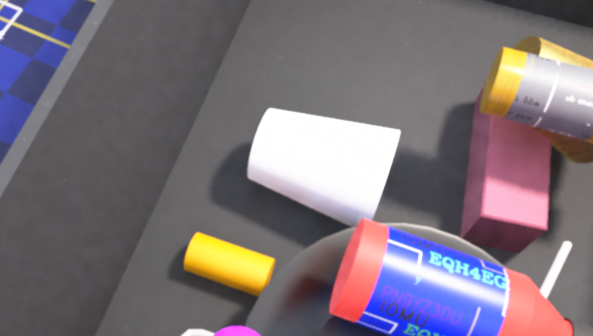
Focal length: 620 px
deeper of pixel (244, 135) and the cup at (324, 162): Pixel (244, 135)
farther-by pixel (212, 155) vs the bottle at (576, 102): 5.0 inches
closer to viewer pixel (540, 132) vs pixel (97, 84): Pixel (97, 84)
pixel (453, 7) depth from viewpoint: 24.2 inches
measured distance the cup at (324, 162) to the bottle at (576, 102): 6.6 inches
